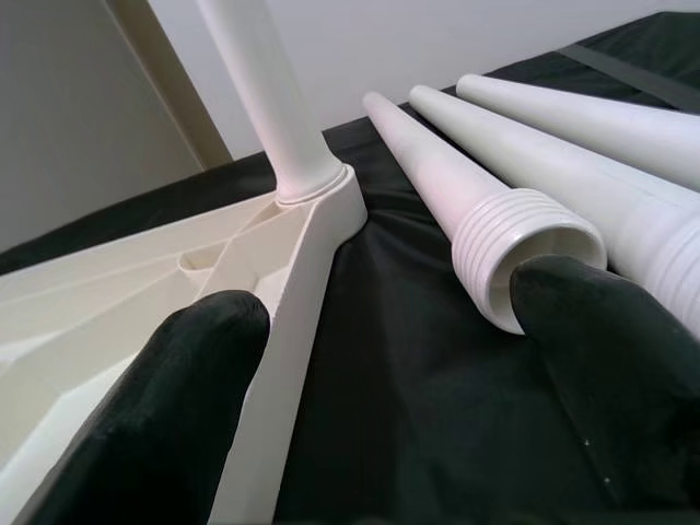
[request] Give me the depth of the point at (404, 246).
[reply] 0.284 m
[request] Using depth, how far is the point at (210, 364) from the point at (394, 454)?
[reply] 0.102 m
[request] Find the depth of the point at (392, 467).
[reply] 0.150 m
